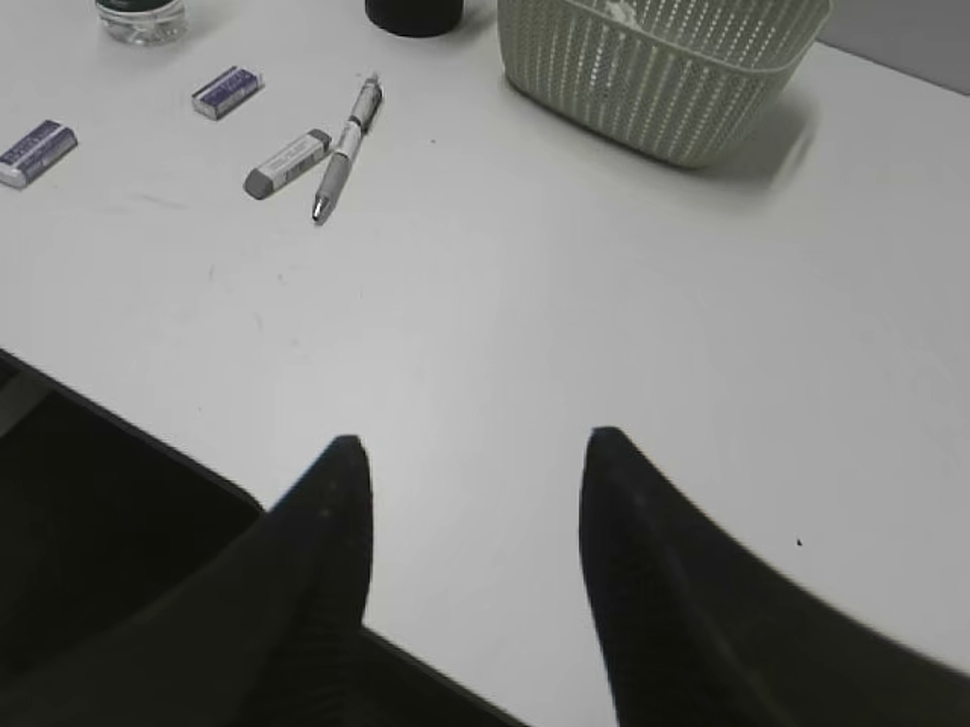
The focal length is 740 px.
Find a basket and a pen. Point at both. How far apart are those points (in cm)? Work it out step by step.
Basket: at (669, 76), depth ≈ 45.1 cm
Pen: at (347, 147), depth ≈ 47.9 cm
Gap across the image ≈ 20.3 cm
Depth gap = 47.9 - 45.1 = 2.8 cm
Distance = sqrt(gap across the image^2 + depth gap^2) = sqrt(20.3^2 + 2.8^2) = 20.5 cm
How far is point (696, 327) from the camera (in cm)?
42.5
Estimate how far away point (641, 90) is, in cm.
46.8
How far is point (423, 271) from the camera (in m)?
0.431
